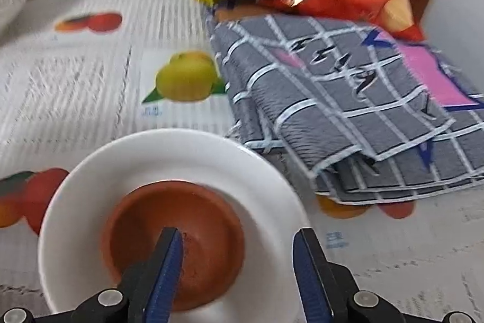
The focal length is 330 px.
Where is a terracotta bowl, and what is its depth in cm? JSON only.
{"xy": [209, 226], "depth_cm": 16.3}
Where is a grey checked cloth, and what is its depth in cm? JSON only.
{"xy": [377, 119], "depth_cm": 23.5}
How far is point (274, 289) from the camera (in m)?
0.14
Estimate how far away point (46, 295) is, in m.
0.11
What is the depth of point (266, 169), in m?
0.16
